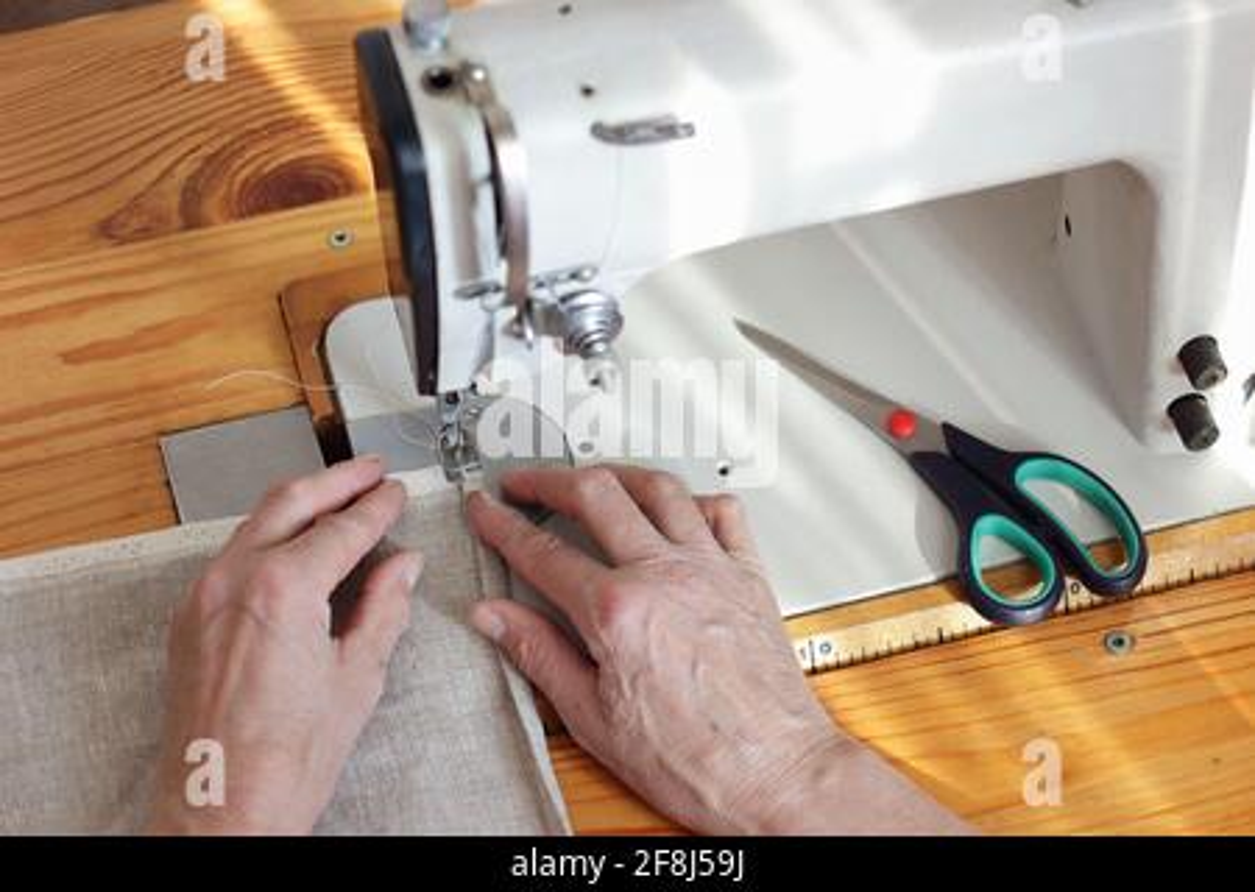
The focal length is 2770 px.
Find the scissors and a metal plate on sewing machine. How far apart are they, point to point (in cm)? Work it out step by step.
Scissors: pixel (988, 494), depth ≈ 118.6 cm
Metal plate on sewing machine: pixel (238, 464), depth ≈ 121.9 cm
Gap across the image ≈ 32.6 cm
Depth gap = 121.9 - 118.6 = 3.3 cm
Total distance = √(gap across the image² + depth gap²) = √(32.6² + 3.3²) = 32.8 cm
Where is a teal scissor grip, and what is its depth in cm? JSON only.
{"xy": [1091, 497], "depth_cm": 119.6}
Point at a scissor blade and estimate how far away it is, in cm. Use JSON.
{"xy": [849, 394], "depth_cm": 122.5}
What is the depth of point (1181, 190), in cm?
113.0
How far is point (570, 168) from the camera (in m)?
1.03
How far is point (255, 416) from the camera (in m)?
1.24
